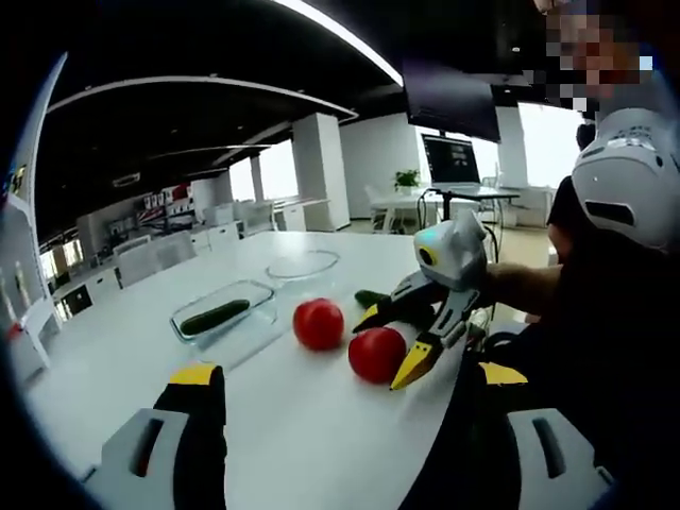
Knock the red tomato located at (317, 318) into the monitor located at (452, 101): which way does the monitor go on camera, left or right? right
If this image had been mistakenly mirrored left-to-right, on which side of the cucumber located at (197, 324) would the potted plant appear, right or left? left
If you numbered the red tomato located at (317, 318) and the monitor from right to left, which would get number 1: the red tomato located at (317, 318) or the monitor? the monitor
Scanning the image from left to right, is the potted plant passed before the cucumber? no
